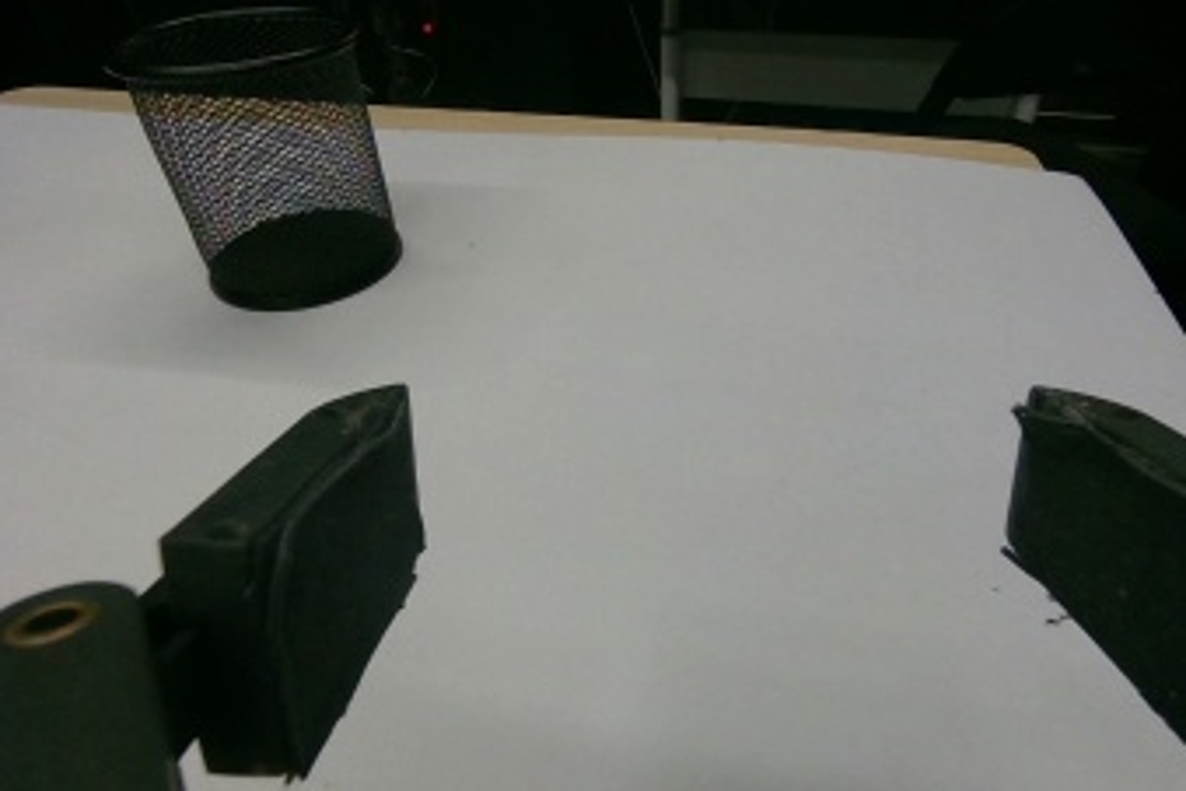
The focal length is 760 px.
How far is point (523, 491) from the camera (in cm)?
23.2
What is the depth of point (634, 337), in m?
0.295
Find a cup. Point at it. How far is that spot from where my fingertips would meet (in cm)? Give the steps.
Where the fingertips would meet: at (706, 421), depth ≈ 11.2 cm
Cup: at (236, 75), depth ≈ 25.7 cm
Ahead = object depth - fingertip depth = 25.7 - 11.2 = 14.5 cm
Right of the fingertips ≈ -14.8 cm
Down from the fingertips ≈ -10.9 cm
Distance = √(ahead² + right² + down²) = √(14.5² + (-14.8)² + (-10.9)²) = 23.4 cm
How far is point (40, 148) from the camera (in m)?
0.466
